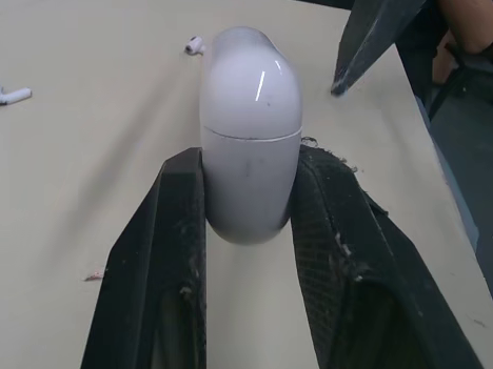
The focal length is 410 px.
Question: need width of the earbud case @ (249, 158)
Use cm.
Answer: About 1.9cm.

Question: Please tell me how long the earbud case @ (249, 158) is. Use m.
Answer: About 0.048m.

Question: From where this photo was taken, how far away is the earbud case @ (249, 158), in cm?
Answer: About 7.5cm.

